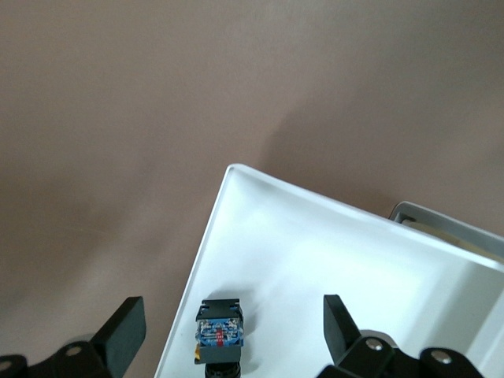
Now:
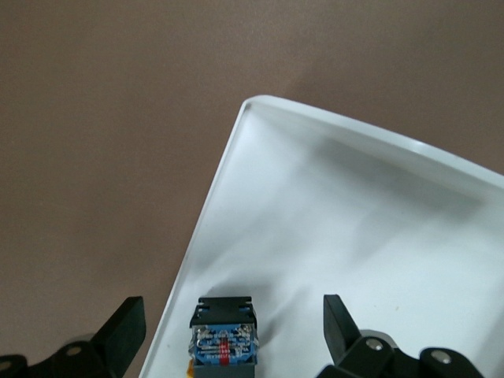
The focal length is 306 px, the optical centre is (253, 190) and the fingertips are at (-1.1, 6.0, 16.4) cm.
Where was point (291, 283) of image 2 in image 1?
[268, 289]
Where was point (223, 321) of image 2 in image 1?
[218, 316]
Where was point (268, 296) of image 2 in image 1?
[252, 298]
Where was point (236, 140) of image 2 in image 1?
[225, 190]
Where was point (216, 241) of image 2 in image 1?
[213, 261]
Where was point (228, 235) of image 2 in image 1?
[222, 257]
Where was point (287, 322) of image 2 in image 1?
[265, 316]
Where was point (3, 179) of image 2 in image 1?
[51, 210]
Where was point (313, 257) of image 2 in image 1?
[282, 269]
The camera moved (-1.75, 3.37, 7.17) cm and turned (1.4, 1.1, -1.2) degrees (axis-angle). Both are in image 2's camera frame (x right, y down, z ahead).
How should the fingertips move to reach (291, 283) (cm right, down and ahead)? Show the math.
Same point in image 1: (268, 289)
Lens distortion: small
With the camera's turn undone = (268, 289) rotated by (-1.4, -1.1, 1.2) degrees = (260, 297)
Disparity in x = 260 − 291 = -31 px
Pixels from centre = 260 − 253 = 7 px
Depth = (focal length × move right − pixels from centre × move ahead) ÷ disparity = (306 × (-1.75) − 7 × 7.17) ÷ (-31) = (-535.5 − 50.19) ÷ (-31) = -585.69 ÷ (-31) = 18.9 cm
Right of the camera = (x − centre x) × depth ÷ focal length = (291 − 253) × 18.9 ÷ 306 = 2.3 cm
Down from the camera = (y − centre y) × depth ÷ focal length = (283 − 190) × 18.9 ÷ 306 = 5.7 cm
From the fingertips = (right, down, depth) − fingertips = (2.3, 5.7, 18.9) − (-1.1, 6.0, 16.4) = (3.4, -0.3, 2.5) cm
Is that point where the fingertips would close? no
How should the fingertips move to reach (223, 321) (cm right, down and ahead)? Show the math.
Same point in image 1: (218, 316)
Lens distortion: small
With the camera's turn undone = (218, 316) rotated by (-1.4, -1.1, 1.2) degrees = (209, 324)
Disparity in x = 209 − 223 = -14 px
Pixels from centre = 209 − 253 = -44 px
Depth = (focal length × move right − pixels from centre × move ahead) ÷ disparity = (306 × (-1.75) − (-44) × 7.17) ÷ (-14) = (-535.5 − (-315.48)) ÷ (-14) = -220.02 ÷ (-14) = 15.7 cm
Right of the camera = (x − centre x) × depth ÷ focal length = (223 − 253) × 15.7 ÷ 306 = -1.5 cm
Down from the camera = (y − centre y) × depth ÷ focal length = (321 − 190) × 15.7 ÷ 306 = 6.7 cm
From the fingertips = (right, down, depth) − fingertips = (-1.5, 6.7, 15.7) − (-1.1, 6.0, 16.4) = (-0.4, 0.7, -0.7) cm
Is that point where the fingertips would close? yes
